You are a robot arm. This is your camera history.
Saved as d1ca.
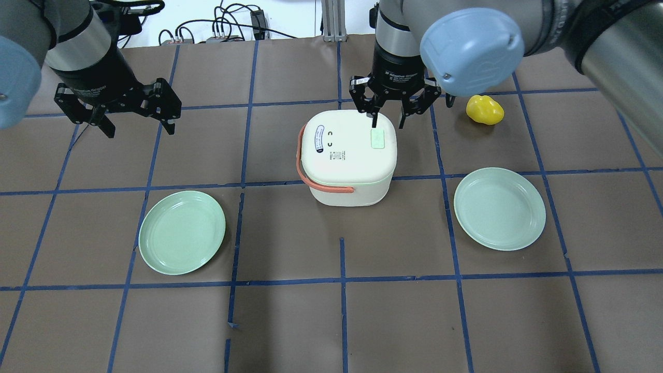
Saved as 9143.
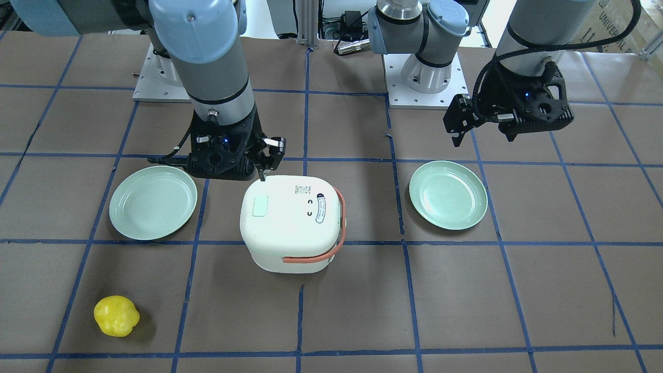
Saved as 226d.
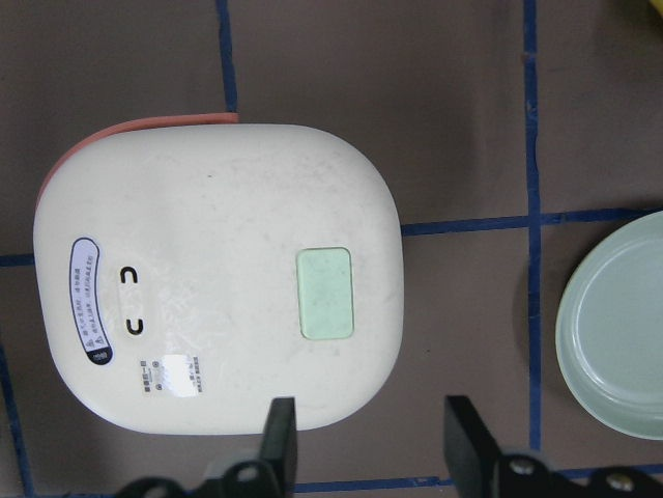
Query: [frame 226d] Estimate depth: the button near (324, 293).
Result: 0.226 meters
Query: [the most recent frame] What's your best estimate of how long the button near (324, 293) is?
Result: 0.044 meters
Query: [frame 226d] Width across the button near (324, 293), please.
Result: 0.025 meters
